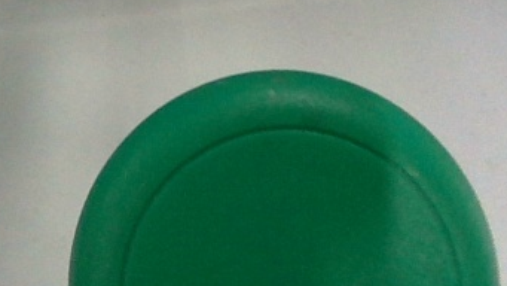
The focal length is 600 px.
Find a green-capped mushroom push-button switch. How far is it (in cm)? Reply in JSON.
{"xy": [284, 250], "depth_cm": 6.3}
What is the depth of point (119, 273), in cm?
6.2
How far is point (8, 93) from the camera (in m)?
0.39
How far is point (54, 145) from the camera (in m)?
0.36
